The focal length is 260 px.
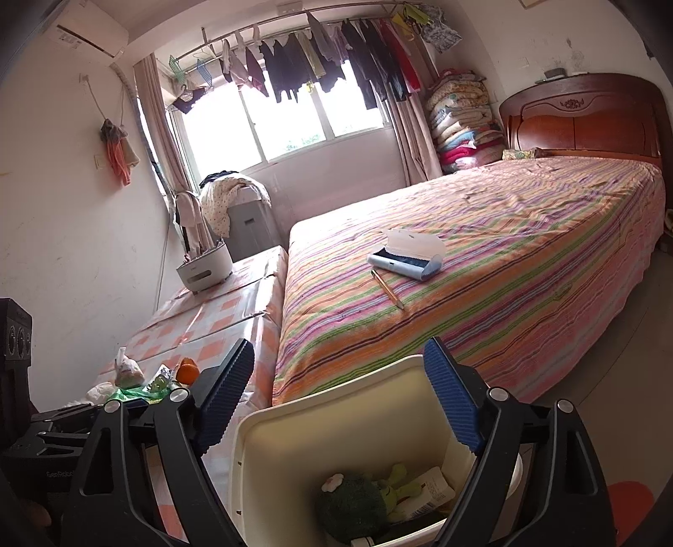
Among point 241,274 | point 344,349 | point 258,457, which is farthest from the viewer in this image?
point 241,274

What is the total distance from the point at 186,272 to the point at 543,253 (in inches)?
40.02

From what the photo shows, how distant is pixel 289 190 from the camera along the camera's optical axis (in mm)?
2625

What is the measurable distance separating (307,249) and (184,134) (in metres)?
2.521

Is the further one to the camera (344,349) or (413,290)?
(413,290)

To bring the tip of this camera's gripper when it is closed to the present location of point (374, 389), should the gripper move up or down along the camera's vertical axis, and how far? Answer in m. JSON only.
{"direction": "down", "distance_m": 0.076}

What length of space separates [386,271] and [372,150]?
259.0cm

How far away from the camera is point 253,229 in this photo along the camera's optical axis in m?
2.145

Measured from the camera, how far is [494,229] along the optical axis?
46.5 cm

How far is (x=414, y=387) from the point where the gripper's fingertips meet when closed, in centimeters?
15.1

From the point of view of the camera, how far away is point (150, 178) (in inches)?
52.12

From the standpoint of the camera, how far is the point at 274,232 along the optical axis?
2325 millimetres

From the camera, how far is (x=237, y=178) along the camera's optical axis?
2031mm

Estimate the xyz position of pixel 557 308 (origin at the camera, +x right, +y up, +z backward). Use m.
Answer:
(0.411, -0.060, -0.352)

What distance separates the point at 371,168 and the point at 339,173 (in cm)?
35.7

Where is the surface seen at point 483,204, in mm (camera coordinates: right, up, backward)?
(430, 212, -661)

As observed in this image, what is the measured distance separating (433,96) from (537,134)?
4.021ft

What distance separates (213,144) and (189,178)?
1.030 meters

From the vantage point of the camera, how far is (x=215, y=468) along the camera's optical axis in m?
0.178

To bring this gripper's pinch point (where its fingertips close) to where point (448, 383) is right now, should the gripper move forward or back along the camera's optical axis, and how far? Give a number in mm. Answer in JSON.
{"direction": "back", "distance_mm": 43}

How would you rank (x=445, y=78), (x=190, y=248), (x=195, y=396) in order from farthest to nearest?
(x=445, y=78) > (x=190, y=248) > (x=195, y=396)

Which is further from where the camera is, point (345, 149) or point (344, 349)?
point (345, 149)

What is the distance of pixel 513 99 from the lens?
4.801ft

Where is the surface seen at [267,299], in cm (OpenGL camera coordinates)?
(-15.8, -5.2, -56.7)

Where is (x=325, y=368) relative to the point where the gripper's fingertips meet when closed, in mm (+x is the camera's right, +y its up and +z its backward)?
(-17, -79, -181)

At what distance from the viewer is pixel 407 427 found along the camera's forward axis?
239mm

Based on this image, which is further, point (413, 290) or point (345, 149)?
point (345, 149)
